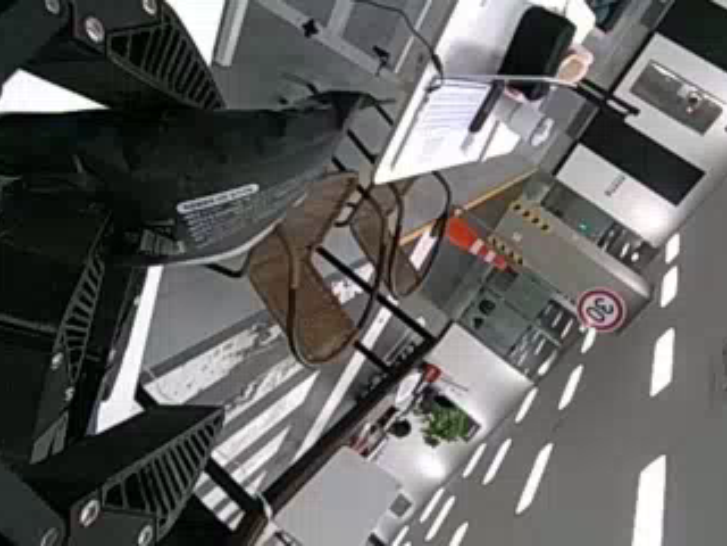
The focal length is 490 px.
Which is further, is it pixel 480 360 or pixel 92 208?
pixel 480 360

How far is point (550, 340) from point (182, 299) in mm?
7526

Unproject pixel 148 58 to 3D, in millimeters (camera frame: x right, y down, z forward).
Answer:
(-54, -55, 129)

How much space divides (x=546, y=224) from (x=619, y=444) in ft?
11.951

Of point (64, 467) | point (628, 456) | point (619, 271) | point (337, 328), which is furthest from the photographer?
point (619, 271)

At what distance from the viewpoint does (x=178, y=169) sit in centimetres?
13.8

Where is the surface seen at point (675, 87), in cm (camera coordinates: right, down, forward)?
(501.9, -298.7, 743.2)

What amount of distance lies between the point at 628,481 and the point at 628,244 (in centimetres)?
564.4

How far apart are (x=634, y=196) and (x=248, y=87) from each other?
27.261 ft

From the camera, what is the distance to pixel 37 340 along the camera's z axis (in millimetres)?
124

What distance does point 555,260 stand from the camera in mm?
7117

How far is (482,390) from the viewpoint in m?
8.162

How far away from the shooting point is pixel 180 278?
7.184 feet

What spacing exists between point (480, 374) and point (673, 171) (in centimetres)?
467.4

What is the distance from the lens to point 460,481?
26.826 feet

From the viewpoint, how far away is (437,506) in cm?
817.3

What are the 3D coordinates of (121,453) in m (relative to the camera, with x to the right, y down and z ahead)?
(-0.060, 0.045, 0.128)

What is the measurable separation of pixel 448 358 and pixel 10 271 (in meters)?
8.309

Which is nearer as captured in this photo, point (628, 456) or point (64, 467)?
point (64, 467)

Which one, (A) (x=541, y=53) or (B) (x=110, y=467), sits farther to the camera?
(A) (x=541, y=53)

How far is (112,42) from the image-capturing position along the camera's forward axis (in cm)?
11.8

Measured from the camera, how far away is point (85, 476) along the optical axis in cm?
11.6

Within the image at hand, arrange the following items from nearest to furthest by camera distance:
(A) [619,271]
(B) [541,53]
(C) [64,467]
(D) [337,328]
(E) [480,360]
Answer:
(C) [64,467], (B) [541,53], (D) [337,328], (A) [619,271], (E) [480,360]
